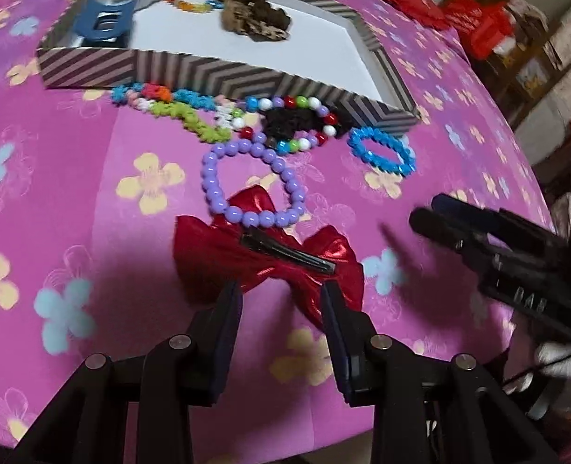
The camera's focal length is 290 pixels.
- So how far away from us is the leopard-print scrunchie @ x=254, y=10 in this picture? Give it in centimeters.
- About 22.6cm
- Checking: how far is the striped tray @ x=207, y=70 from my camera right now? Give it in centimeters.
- About 16.4cm
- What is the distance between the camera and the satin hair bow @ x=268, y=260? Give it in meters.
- About 0.147m
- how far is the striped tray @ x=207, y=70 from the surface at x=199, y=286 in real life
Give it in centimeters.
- About 13.7cm
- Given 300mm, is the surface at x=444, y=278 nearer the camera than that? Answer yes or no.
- Yes
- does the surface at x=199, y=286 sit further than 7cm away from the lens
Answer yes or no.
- Yes
